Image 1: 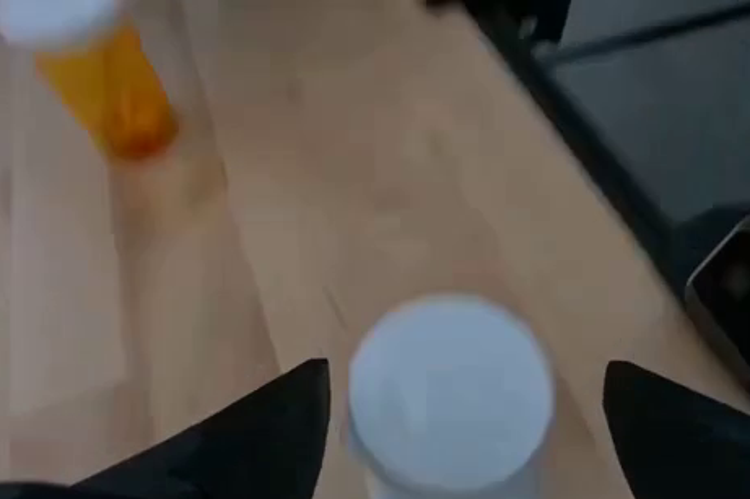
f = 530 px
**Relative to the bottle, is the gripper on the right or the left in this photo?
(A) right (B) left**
(A)

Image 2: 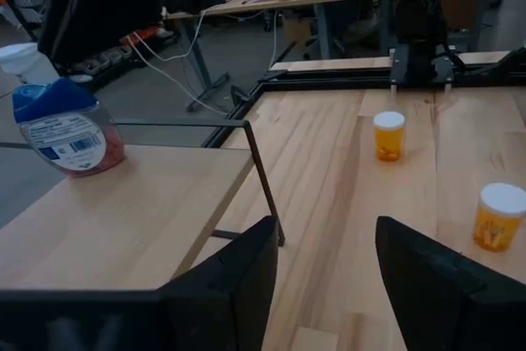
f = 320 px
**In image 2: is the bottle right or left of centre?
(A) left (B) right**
(A)

